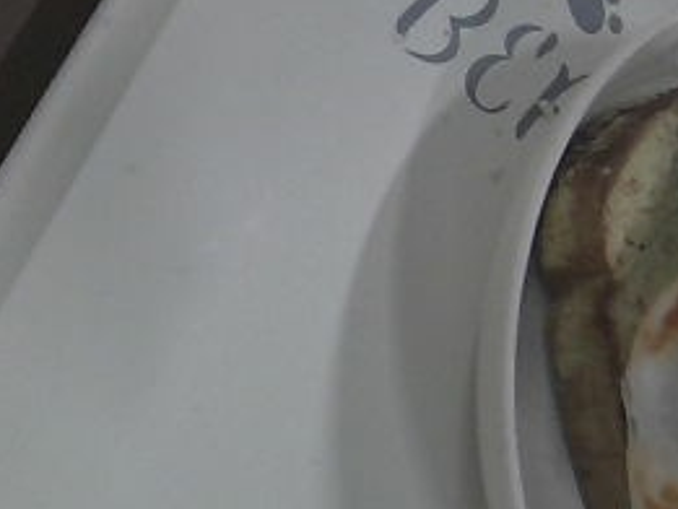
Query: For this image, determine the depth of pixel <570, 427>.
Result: 27.8 centimeters
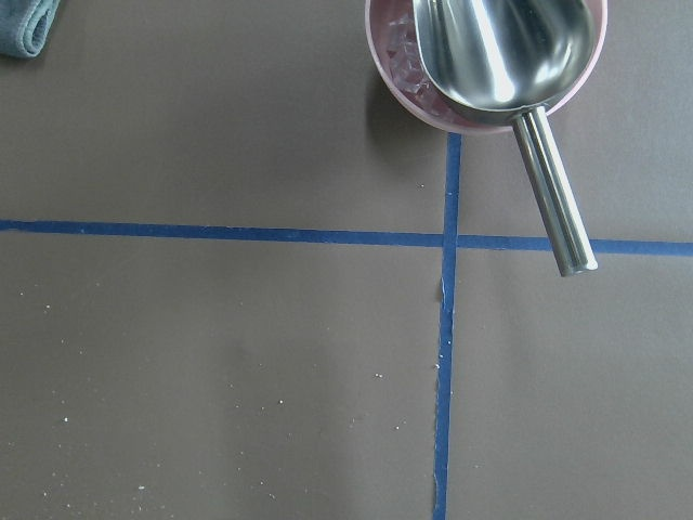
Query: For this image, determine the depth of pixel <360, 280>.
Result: 38.2 centimeters
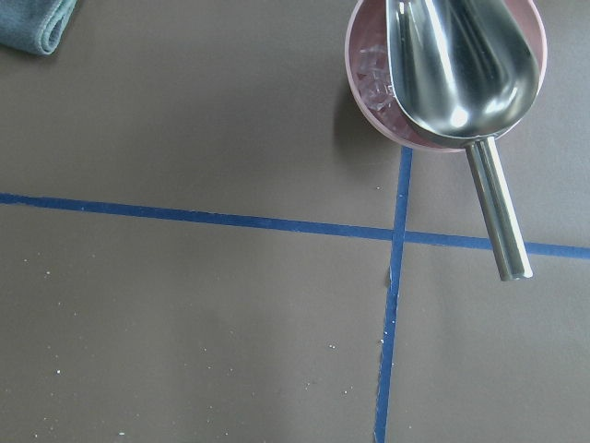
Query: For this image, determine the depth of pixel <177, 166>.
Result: 38.7 centimeters
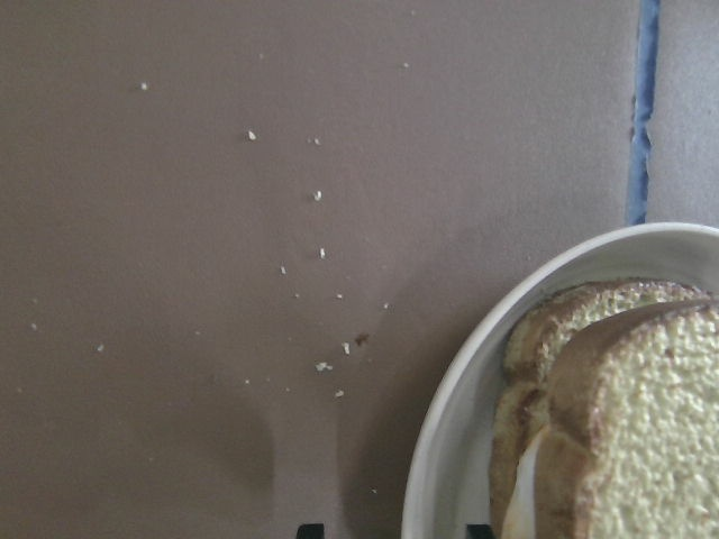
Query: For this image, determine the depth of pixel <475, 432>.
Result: 17.8 centimeters
